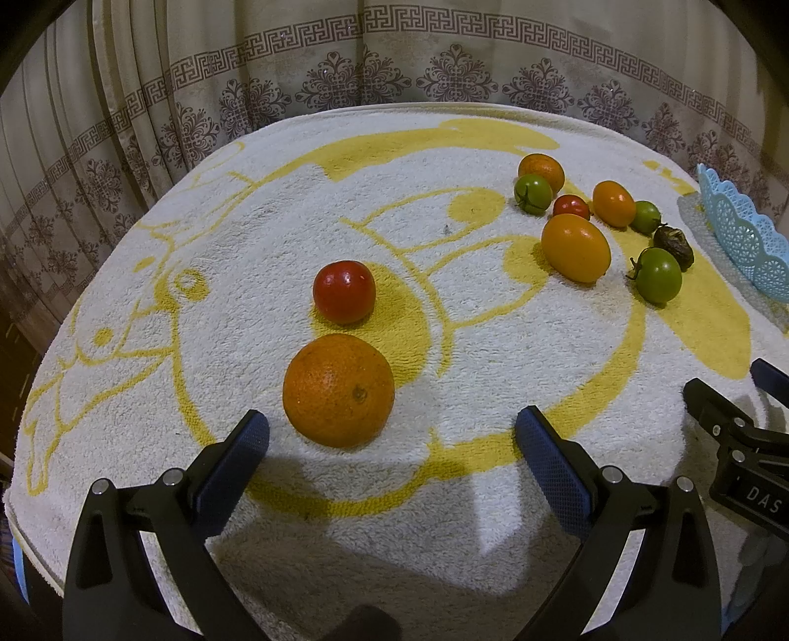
breadth of the orange at pixel (x=338, y=388) (centimetres) = 3.6
nearer the camera, the small red tomato at pixel (x=343, y=288) or the yellow-and-white cloth at pixel (x=431, y=524) = yellow-and-white cloth
object width the small red tomato at pixel (x=343, y=288) (centimetres) = 2.8
measured depth of the orange at pixel (x=338, y=388) (centimetres) = 8.9
